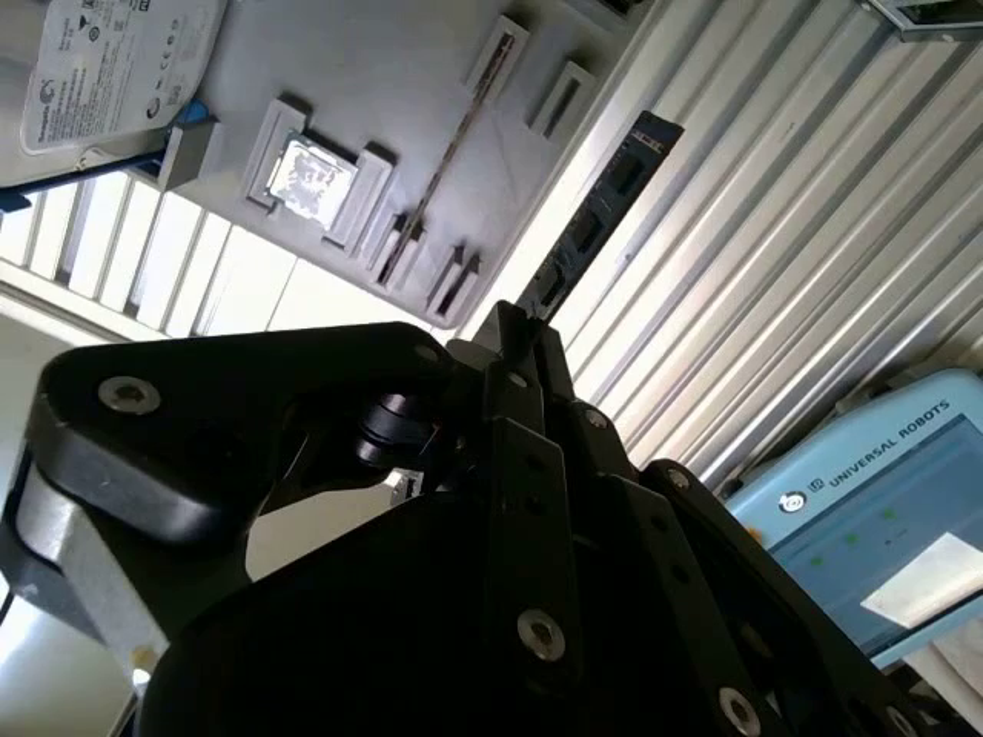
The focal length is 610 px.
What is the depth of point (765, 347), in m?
0.372
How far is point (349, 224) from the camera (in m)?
0.320
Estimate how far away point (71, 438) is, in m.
0.065
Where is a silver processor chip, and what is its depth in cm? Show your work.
Location: (312, 177)
Edge pixels: (276, 163), (344, 199)
Size in the image = sqrt((344 - 276)^2 + (199 - 163)^2) = 77 px
True size ≈ 3.7 cm
Depth = focal length * true size / size in the image = 610 * 3.7 / 77 = 29.3 cm
